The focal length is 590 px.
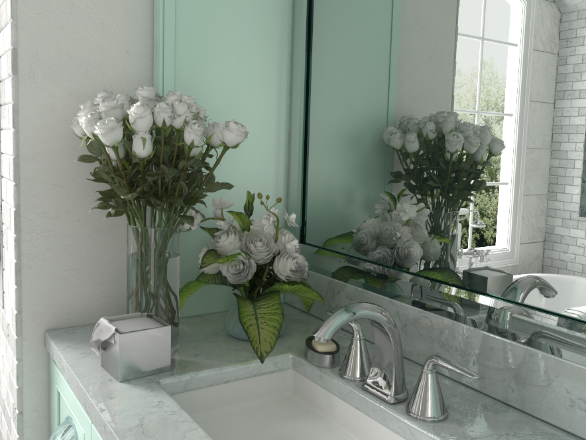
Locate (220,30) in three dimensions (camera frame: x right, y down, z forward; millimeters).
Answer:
(-209, -546, 1680)

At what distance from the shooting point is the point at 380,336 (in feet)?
4.04

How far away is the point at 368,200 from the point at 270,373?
0.51 metres

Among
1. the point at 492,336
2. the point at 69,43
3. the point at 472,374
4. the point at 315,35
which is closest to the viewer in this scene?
the point at 472,374

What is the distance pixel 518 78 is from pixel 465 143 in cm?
18

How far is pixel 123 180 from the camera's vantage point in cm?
137

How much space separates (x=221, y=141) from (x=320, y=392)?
0.63m

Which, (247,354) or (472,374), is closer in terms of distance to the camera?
(472,374)

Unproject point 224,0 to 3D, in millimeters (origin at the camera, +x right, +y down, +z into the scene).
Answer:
(-197, -630, 1676)

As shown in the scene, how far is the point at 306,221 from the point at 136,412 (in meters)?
0.84

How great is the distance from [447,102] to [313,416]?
0.78 m

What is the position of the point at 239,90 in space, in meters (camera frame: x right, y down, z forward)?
(-0.16, -0.38, 1.74)

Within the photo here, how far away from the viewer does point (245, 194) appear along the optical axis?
1.79 m

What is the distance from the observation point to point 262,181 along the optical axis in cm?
182

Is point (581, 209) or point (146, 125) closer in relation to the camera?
point (581, 209)

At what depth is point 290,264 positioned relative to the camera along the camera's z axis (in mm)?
1495

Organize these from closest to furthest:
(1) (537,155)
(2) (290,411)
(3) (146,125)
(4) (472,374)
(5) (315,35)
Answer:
(4) (472,374), (1) (537,155), (3) (146,125), (2) (290,411), (5) (315,35)

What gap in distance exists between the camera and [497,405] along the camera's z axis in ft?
3.94

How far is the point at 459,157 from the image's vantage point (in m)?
1.29

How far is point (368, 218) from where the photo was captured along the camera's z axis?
1.56 metres

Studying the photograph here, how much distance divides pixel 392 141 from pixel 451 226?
0.92 ft

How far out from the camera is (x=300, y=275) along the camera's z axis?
4.94ft

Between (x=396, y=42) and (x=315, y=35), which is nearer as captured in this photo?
(x=396, y=42)
